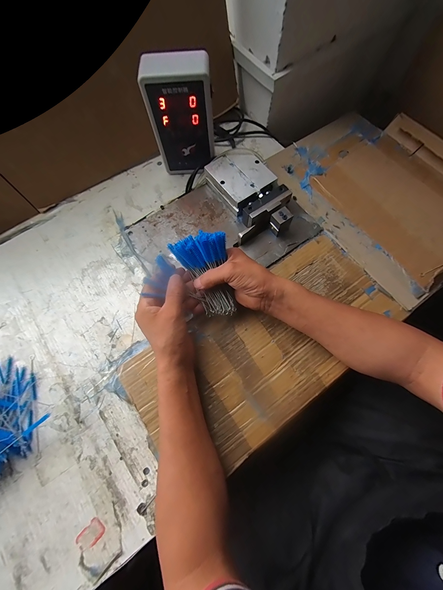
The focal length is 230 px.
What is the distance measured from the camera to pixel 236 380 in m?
0.368

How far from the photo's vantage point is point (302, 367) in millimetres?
371

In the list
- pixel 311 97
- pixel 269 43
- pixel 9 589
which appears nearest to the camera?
pixel 9 589

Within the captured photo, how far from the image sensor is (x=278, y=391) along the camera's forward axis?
14.14 inches

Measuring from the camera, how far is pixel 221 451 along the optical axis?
333 mm

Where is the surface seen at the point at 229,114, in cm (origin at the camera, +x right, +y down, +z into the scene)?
(1.9, -43.6, 56.0)

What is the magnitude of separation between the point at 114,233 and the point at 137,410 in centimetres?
33.5

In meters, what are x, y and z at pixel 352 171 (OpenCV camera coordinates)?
(0.284, -0.268, 0.501)

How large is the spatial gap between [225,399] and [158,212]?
1.222 feet

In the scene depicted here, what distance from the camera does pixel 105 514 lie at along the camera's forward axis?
0.318m

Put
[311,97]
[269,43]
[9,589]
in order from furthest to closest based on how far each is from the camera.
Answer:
[311,97], [269,43], [9,589]

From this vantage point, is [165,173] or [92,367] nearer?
[92,367]

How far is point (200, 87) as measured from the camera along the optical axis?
35.8cm

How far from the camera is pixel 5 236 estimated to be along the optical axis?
1.567 feet

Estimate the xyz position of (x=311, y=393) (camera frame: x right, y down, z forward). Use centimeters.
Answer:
(13.9, 15.3, 35.8)

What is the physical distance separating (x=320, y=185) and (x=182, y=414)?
49.7 centimetres

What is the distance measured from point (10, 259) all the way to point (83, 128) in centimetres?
29.6

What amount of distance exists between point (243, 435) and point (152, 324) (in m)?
0.211

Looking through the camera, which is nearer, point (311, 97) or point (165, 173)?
point (165, 173)

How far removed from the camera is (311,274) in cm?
42.2

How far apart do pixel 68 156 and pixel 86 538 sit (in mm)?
635

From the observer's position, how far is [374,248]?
434 millimetres

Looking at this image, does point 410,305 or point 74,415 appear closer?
point 74,415
